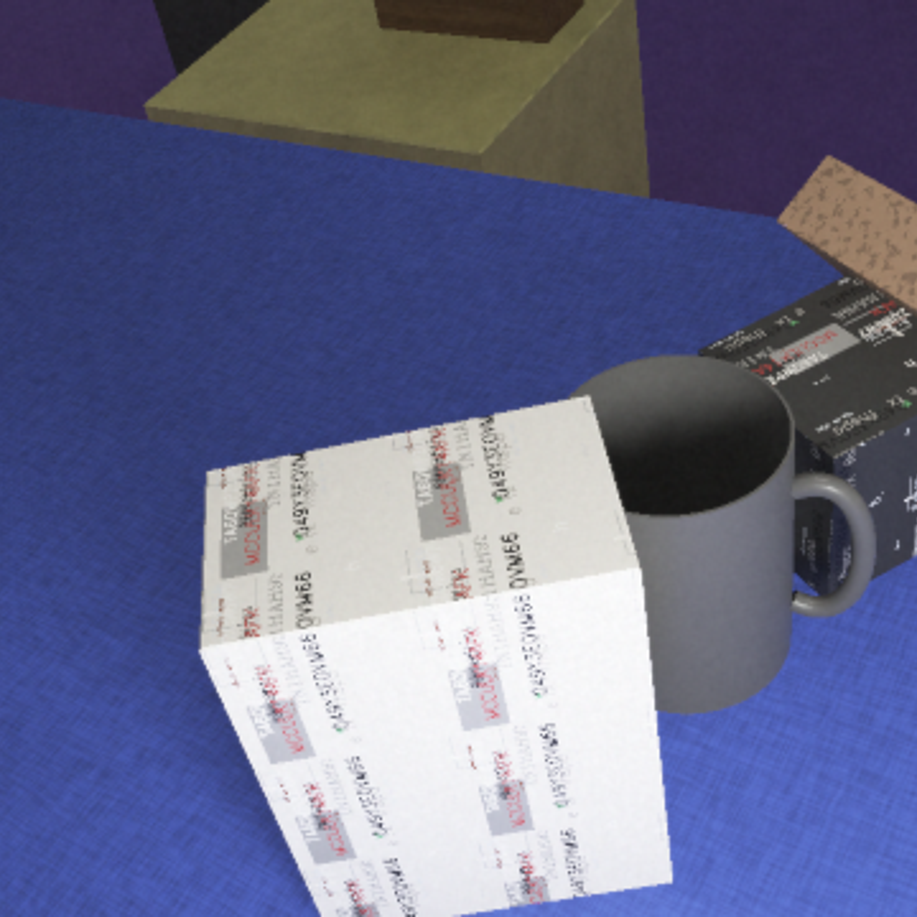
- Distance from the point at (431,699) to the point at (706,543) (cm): 14.3 cm
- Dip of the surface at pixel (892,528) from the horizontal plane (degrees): 90 deg
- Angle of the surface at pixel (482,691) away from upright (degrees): 0 deg
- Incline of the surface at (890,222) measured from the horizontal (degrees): 38 deg
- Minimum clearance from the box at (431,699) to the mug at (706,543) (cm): 0.5 cm
